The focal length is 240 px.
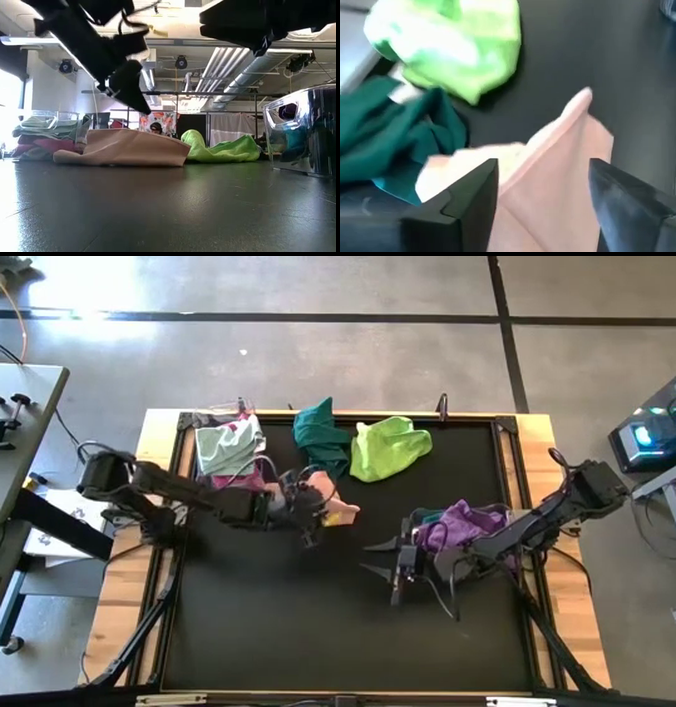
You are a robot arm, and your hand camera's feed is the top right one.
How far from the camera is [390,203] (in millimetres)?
248

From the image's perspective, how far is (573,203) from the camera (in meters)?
0.165

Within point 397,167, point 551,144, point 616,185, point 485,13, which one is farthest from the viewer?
point 485,13

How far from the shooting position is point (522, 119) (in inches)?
9.70

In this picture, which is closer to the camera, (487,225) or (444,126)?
(487,225)

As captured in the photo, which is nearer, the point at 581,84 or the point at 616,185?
the point at 616,185

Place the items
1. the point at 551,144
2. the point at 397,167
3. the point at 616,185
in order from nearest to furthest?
the point at 616,185 → the point at 551,144 → the point at 397,167

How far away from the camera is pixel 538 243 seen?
0.144m

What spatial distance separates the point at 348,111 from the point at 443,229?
0.265 m

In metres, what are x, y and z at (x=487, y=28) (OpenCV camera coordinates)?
(-0.023, -0.115, 0.287)

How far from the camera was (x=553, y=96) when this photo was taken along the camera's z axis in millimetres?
248

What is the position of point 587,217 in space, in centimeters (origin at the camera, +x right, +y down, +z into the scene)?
(5.7, 6.5, 16.9)

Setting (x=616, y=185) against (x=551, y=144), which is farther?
(x=551, y=144)

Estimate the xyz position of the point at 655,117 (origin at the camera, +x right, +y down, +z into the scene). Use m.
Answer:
(0.128, -0.007, 0.202)

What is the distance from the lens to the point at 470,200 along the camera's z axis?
0.219 ft

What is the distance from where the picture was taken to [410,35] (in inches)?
10.82

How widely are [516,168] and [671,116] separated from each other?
147mm

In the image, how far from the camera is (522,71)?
278 millimetres

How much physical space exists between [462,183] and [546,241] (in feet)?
0.310

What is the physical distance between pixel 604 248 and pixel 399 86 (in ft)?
0.921

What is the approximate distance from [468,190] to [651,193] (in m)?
0.054

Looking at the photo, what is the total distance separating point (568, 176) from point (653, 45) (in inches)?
6.92

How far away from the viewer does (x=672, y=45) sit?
0.758 ft
